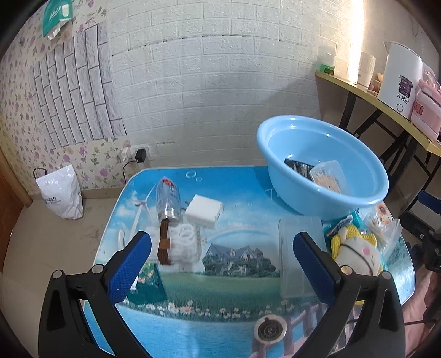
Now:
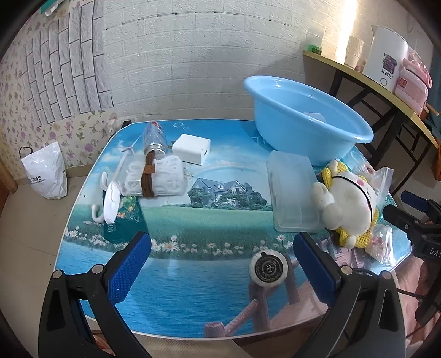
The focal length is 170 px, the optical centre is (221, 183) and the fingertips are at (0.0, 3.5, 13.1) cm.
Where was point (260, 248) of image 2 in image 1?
[265, 312]
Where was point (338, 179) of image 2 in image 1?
[345, 248]
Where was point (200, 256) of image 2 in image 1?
[213, 319]
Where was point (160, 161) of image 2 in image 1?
[174, 230]
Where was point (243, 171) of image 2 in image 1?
[255, 234]
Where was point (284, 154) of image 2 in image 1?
[295, 217]
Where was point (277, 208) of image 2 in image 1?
[284, 277]
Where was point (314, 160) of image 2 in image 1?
[326, 216]
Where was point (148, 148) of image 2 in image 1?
[162, 215]
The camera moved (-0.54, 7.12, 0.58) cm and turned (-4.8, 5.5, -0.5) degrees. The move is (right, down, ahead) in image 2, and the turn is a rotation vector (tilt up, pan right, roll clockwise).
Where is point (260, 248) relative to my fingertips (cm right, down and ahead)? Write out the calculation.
Match in image 1: (265, 312)
Lens distortion: too large to triangulate
Estimated depth ≈ 16.1 cm
Right of the camera ≈ 4.0 cm
Down from the camera ≈ 6.6 cm
Offset = (right, down, depth) - fingertips = (4.0, 6.6, 16.1) - (0.0, 3.5, 13.1) = (4.0, 3.1, 3.0) cm
Is that point where the fingertips would close? no
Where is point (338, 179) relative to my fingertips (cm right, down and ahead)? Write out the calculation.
Match in image 1: (345, 248)
Lens distortion: too large to triangulate
Estimated depth ≈ 16.6 cm
Right of the camera ≈ 13.8 cm
Down from the camera ≈ -0.6 cm
Offset = (right, down, depth) - fingertips = (13.8, -0.6, 16.6) - (0.0, 3.5, 13.1) = (13.8, -4.1, 3.5) cm
Is that point where the fingertips would close? no
